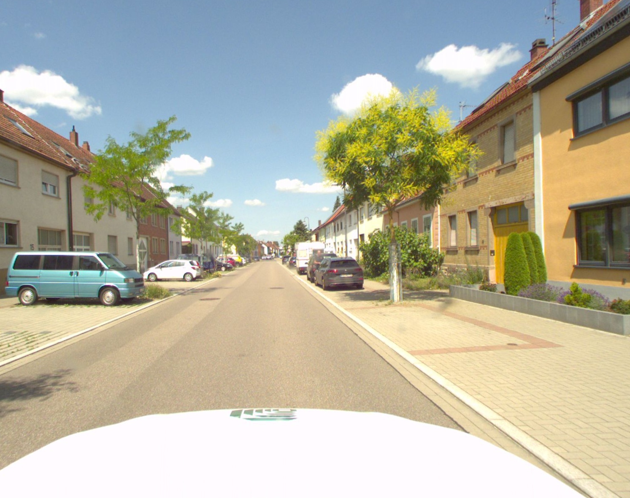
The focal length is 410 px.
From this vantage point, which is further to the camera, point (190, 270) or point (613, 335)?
point (190, 270)

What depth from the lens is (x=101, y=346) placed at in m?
6.79

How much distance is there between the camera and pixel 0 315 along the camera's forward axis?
10298mm

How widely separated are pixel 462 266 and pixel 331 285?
6.41 metres

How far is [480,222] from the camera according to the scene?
18.2 meters

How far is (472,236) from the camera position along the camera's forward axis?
19.2 meters

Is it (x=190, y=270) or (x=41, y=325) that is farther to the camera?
(x=190, y=270)

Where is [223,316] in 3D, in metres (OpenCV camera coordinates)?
(-2.47, 1.76, 10.52)

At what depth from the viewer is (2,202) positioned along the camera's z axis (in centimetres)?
1651

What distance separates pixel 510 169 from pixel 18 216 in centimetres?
2110

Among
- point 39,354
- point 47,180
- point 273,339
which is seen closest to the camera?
point 39,354

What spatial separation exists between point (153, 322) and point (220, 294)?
806 cm

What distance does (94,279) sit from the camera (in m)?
13.0

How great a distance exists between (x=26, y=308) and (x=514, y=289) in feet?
48.6

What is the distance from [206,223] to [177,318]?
78.5ft

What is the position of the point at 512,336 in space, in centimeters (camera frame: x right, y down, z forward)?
(331, 150, 759)

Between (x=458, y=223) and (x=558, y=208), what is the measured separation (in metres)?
6.89

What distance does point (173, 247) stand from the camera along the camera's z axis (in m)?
49.8

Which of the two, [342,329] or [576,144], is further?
[576,144]

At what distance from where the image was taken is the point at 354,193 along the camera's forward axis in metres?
13.2

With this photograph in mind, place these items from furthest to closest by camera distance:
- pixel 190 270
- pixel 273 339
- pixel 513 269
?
1. pixel 190 270
2. pixel 513 269
3. pixel 273 339

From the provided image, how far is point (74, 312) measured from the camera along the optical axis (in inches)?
445

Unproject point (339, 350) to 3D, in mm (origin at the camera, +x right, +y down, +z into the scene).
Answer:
(345, 1648, 6835)
